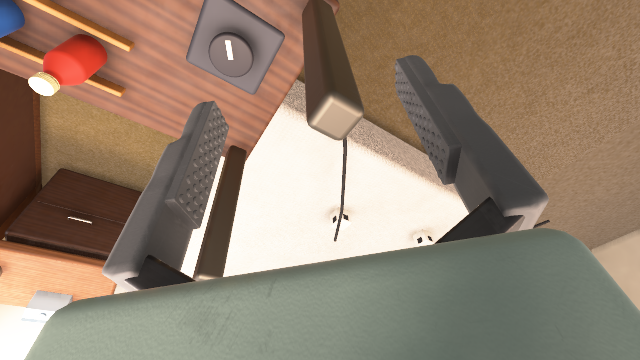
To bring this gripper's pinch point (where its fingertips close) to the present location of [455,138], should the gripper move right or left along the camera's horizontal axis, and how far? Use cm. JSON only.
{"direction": "right", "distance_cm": 4.4}

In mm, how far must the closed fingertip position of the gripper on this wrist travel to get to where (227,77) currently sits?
438

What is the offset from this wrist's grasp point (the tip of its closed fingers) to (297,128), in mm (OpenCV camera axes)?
(-86, -173, 1027)

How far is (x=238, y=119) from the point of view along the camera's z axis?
583 millimetres

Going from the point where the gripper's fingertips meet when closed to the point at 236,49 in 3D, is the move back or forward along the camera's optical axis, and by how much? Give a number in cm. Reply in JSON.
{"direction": "forward", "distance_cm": 31.6}

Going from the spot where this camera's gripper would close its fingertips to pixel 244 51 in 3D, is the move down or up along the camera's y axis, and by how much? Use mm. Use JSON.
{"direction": "up", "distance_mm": 165}

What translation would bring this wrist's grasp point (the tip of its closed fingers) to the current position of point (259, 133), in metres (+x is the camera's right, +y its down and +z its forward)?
(-0.125, -0.062, 0.482)

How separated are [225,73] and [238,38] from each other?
63 millimetres

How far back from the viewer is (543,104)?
1546 mm

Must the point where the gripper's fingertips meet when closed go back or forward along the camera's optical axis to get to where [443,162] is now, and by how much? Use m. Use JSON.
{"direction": "back", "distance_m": 0.045}

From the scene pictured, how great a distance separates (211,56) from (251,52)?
64 mm

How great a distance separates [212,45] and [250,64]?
62 millimetres

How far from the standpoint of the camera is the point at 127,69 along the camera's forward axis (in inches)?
19.61

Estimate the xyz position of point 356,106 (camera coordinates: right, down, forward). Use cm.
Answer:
(3.0, -6.0, 22.9)

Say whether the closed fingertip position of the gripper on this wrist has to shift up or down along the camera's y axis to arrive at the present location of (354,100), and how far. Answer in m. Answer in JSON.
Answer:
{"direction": "up", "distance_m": 0.026}

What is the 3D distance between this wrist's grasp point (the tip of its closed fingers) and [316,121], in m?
0.10

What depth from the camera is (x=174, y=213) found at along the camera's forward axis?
9.0cm

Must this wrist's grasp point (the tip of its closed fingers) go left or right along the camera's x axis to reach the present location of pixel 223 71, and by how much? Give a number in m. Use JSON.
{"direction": "left", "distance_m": 0.154}

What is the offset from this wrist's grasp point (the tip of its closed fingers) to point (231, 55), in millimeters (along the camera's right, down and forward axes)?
(-134, -159, 318)

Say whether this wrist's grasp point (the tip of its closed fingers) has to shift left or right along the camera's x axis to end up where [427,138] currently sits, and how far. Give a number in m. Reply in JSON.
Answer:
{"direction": "right", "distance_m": 0.043}
